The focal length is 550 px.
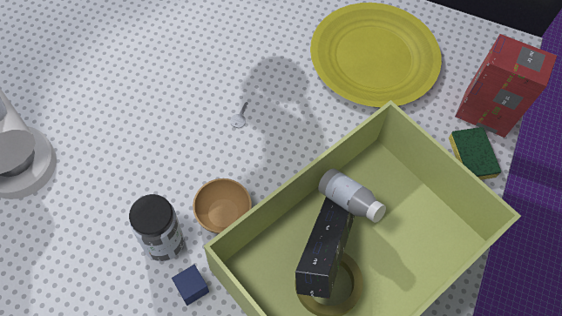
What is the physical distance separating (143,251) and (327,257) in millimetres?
313

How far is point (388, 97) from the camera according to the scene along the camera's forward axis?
103.0 centimetres

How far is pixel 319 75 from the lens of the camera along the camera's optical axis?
1.04 m

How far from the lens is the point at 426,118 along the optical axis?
1.03 meters

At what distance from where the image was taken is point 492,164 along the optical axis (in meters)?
0.96

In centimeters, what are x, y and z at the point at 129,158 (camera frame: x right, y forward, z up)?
(-26.6, 96.4, -0.1)

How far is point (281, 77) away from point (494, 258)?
2.889 ft

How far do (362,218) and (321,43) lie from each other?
0.36 m

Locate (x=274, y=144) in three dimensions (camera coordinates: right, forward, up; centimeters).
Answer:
(-1.1, 99.0, 2.5)

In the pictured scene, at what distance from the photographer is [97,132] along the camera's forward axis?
0.98 m

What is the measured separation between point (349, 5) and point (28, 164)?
68.0 cm

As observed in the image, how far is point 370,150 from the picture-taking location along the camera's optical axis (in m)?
0.99

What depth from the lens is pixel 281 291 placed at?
869 millimetres

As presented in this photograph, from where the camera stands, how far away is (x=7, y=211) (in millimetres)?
911
